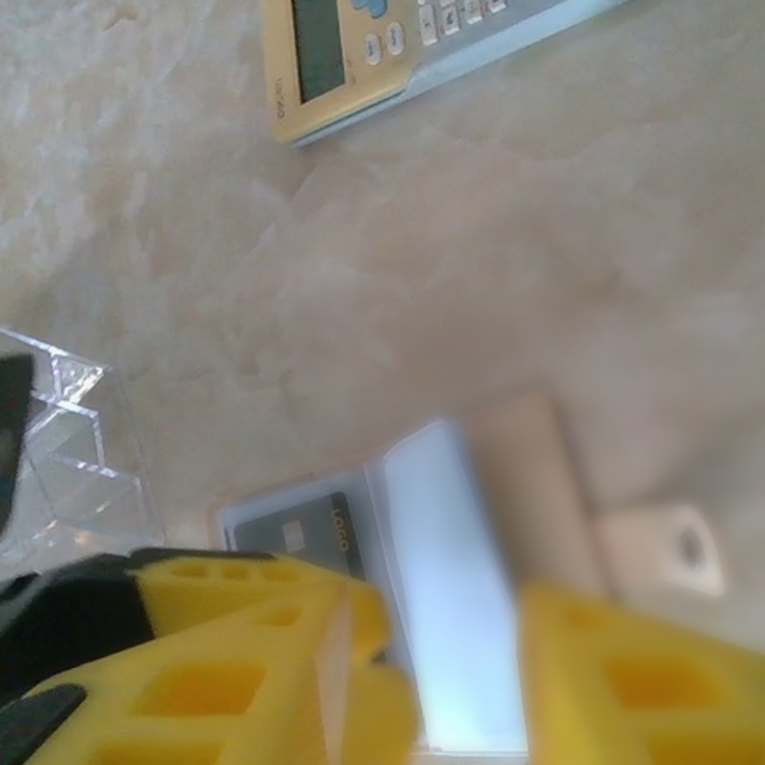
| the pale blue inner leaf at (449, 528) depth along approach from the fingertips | 3.9in |
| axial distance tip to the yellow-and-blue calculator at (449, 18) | 7.5in |
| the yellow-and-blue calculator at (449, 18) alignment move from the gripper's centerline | Right: 0.2in, then up: 3.1in |
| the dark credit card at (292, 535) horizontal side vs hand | Left |
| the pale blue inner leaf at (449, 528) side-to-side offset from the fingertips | Right: 0.2in |
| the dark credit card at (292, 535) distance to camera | 9.9in |
